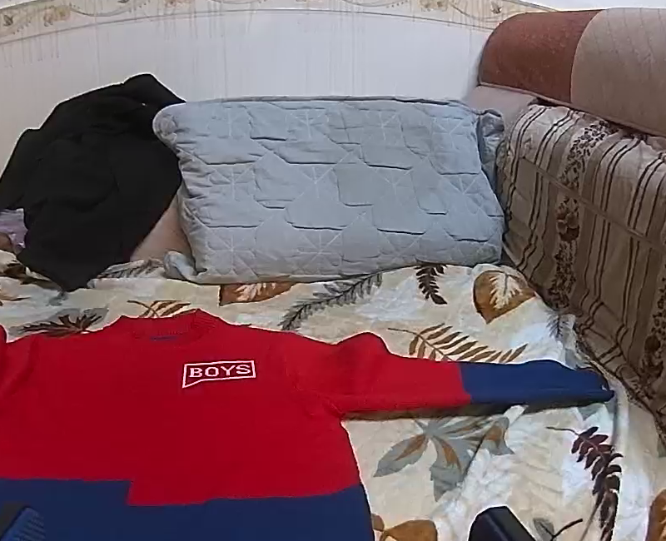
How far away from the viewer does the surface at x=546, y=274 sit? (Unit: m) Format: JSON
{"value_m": 0.853}

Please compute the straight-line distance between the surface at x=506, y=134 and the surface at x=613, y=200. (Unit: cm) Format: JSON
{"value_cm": 31.0}

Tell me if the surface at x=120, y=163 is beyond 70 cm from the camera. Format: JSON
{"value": true}

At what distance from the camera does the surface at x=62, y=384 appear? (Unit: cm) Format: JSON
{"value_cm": 51.8}

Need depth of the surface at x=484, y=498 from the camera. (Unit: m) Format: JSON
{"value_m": 0.415}

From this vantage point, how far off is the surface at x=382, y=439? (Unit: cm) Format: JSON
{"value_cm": 49.4}

